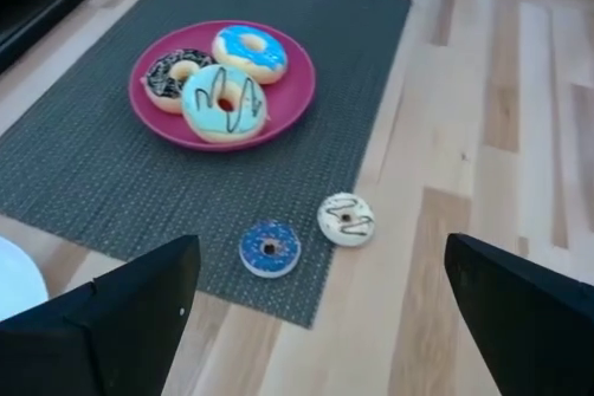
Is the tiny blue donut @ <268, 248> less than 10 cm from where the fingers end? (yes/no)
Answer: no
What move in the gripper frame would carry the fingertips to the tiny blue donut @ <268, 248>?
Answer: left 3.0 cm; down 10.2 cm; forward 18.7 cm
